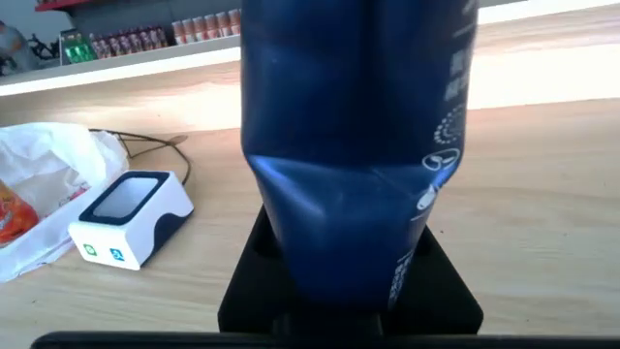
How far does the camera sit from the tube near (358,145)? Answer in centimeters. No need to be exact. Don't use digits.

five centimetres

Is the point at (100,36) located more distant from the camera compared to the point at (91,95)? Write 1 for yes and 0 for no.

1

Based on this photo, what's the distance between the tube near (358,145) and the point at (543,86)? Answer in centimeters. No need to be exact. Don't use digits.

sixty centimetres

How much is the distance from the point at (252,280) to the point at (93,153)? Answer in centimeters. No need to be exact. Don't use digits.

sixty-two centimetres

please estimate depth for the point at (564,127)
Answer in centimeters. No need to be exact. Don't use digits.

forty-eight centimetres

